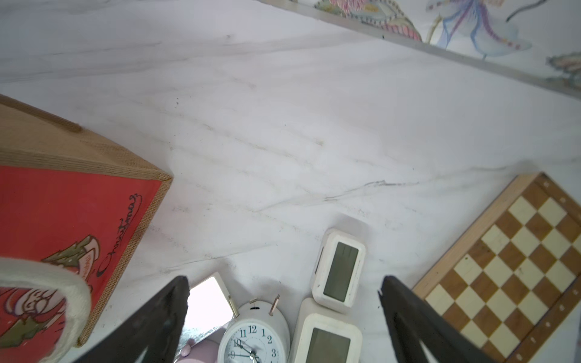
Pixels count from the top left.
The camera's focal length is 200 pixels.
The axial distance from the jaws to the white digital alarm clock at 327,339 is 7.0 centimeters.
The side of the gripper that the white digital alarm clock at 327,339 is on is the right.
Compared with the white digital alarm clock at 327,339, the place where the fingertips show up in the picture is higher.
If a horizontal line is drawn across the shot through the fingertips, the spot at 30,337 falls below it.
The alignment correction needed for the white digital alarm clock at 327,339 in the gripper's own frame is 5.1 centimeters right and 18.1 centimeters down.
